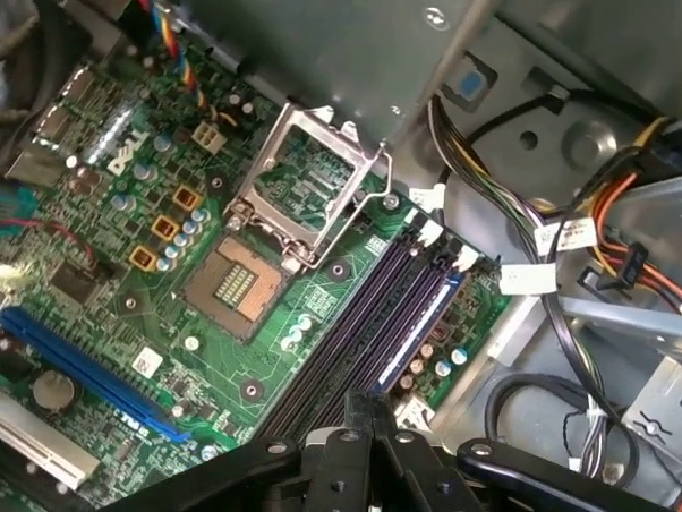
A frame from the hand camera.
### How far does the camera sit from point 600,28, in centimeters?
About 20.4 centimeters.

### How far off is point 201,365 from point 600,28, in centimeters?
About 24.7 centimeters.

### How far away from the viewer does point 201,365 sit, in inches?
About 8.9 inches.

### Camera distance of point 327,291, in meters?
About 0.226 meters.

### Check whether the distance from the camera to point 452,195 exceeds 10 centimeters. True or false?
True.

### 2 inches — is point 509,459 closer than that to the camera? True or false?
False.

